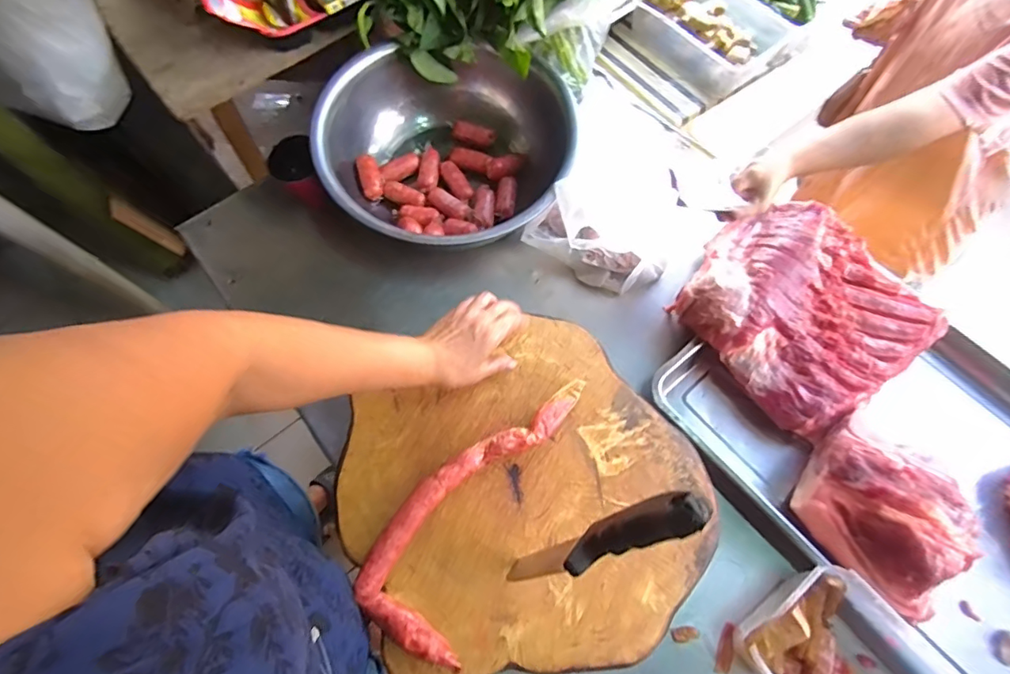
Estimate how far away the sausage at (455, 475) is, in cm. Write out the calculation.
Endpoints: (576, 381), (449, 670)
Real size ~ 35.2 cm
Size in pixels = sqrt((576 - 449)**2 + (670 - 381)**2) = 316 px
Focal length ~ 510 px
Depth = focal length * real size / size in pixels = 510 * 35.2 / 316 = 56.8 cm
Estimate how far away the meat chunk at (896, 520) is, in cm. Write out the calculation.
Endpoints: (813, 450), (964, 572)
Real size ~ 22.7 cm
Size in pixels = sqrt((964 - 813)**2 + (572 - 450)**2) = 194 px
Depth = focal length * real size / size in pixels = 510 * 22.7 / 194 = 59.7 cm
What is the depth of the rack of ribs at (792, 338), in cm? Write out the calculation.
Endpoints: (725, 225), (880, 389)
Real size ~ 30.9 cm
Size in pixels = sqrt((880 - 725)**2 + (389 - 225)**2) = 226 px
Depth = focal length * real size / size in pixels = 510 * 30.9 / 226 = 69.7 cm
